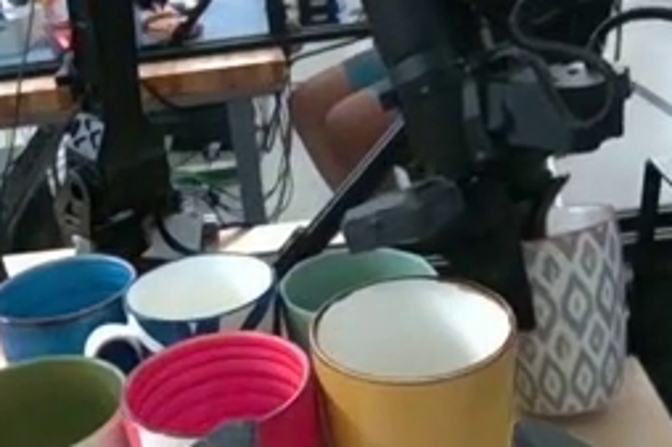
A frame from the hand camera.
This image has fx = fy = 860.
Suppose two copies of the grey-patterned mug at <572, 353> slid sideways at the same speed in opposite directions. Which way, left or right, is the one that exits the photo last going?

left

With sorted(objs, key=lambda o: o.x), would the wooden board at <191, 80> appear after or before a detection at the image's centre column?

before

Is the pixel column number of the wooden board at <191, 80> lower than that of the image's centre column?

yes

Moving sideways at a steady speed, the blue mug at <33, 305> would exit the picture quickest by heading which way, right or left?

left

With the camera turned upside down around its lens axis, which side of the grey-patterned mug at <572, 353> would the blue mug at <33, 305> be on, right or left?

right

